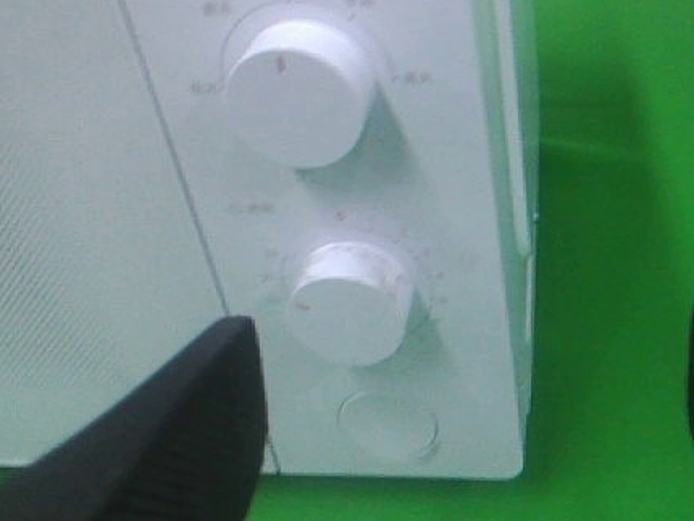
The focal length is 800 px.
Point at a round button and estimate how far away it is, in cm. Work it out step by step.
Pixel: (302, 84)
Edge pixels: (240, 58), (362, 127)
Size in pixels = sqrt((362 - 240)^2 + (127 - 58)^2) = 140 px
Actual size: about 3.5 cm
Depth = focal length * actual size / size in pixels = 800 * 3.5 / 140 = 20.0 cm
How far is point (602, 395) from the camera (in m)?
0.34
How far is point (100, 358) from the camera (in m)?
0.29
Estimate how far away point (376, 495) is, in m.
0.30
